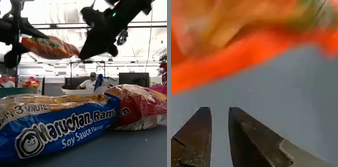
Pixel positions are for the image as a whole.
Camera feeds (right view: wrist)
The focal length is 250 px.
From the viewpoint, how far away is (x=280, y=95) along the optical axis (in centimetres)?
26.5

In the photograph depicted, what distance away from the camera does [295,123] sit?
25.6 centimetres

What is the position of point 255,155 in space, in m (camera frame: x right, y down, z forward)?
(0.000, 0.020, 0.073)

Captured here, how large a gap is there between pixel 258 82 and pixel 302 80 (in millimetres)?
45

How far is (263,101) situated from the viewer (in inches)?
10.27

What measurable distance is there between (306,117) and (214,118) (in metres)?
0.088

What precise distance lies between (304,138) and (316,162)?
0.188 metres

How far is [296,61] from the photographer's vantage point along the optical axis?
11.12 inches

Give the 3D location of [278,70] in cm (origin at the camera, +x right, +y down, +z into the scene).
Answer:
(2.4, -1.4, 27.7)

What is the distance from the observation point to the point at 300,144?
0.814 ft

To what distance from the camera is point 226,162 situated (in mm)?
233

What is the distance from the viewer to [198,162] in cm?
6.1

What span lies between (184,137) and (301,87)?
20.9cm

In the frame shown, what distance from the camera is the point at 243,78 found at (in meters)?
0.268
